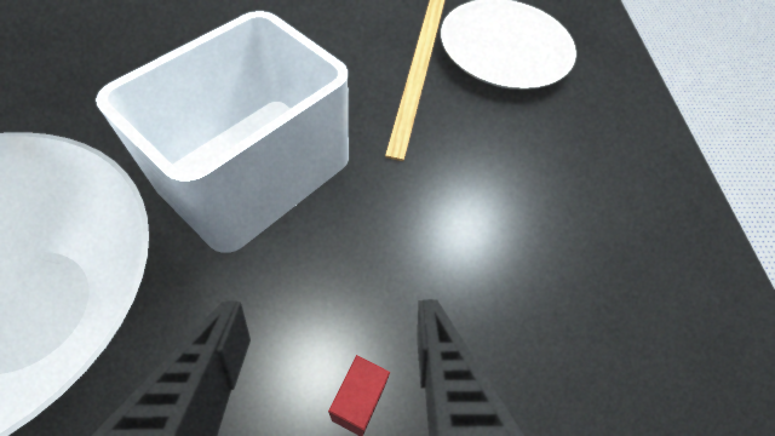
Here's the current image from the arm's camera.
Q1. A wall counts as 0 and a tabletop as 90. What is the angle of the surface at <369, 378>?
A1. approximately 90 degrees

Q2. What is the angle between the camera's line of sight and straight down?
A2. approximately 31 degrees

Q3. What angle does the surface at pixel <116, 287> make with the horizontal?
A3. approximately 43 degrees

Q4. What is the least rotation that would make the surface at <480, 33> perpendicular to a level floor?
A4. approximately 90 degrees

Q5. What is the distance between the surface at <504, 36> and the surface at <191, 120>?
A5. approximately 35 centimetres

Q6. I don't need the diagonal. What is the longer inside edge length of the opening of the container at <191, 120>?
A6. approximately 13 centimetres

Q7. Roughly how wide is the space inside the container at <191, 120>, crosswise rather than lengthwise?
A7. approximately 10 centimetres

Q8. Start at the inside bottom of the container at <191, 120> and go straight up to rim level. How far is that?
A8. approximately 9 centimetres

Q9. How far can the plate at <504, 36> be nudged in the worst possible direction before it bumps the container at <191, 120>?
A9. approximately 15 centimetres

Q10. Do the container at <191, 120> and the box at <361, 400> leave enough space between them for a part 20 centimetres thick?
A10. nope

